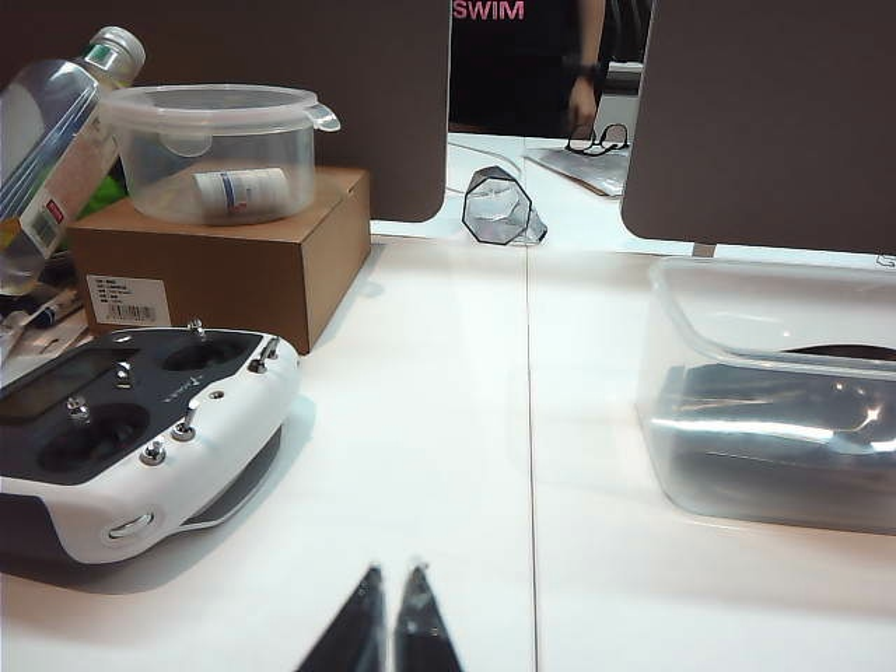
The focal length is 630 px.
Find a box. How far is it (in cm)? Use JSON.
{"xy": [277, 276], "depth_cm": 44.7}
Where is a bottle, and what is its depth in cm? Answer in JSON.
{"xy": [58, 150], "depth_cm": 44.6}
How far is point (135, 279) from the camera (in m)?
0.457
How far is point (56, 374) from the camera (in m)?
0.340
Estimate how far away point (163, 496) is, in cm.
27.3
